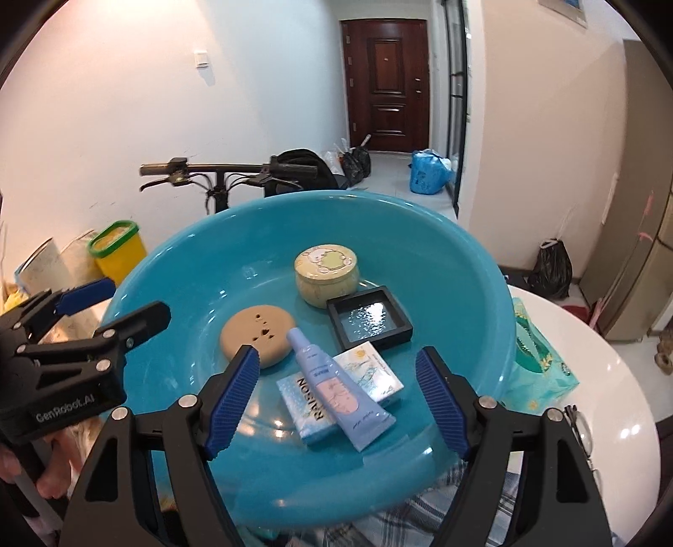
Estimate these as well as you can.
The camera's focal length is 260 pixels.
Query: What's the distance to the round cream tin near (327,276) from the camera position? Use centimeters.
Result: 26.3cm or so.
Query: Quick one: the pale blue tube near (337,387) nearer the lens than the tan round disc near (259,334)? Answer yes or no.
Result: Yes.
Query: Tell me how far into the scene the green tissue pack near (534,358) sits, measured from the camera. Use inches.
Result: About 6.4in from the camera.
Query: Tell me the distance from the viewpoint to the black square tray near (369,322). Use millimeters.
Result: That's 244mm.
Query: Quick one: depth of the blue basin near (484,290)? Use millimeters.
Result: It's roughly 164mm from the lens.
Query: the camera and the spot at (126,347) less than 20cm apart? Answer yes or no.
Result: Yes.
